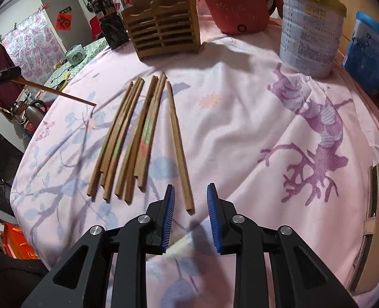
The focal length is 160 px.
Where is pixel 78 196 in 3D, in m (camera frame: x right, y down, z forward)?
(-0.150, 0.059, 0.171)

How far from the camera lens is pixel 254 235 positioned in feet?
0.214

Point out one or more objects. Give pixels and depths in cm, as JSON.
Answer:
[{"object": "table", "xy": [241, 128], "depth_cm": 17.8}, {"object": "single chopstick", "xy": [178, 143], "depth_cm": 18.1}]

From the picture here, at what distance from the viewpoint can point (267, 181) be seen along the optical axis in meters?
0.142

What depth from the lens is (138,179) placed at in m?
0.166

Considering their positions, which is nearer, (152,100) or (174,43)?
(152,100)

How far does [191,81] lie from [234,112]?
9.5cm

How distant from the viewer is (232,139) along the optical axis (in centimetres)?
17.3

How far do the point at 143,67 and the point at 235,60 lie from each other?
190mm

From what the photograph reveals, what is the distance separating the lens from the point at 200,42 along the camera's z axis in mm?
287

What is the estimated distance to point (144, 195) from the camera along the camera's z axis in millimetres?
158

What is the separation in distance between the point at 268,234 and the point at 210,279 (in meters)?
0.079

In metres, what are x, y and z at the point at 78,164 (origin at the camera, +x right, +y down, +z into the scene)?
(-0.169, 0.017, 0.198)

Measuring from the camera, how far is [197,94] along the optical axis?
219 millimetres

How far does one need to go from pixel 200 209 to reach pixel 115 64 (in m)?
0.415

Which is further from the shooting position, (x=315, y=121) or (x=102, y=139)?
(x=102, y=139)

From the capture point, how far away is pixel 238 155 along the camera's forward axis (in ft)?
0.534

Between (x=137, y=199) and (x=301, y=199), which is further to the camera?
(x=137, y=199)
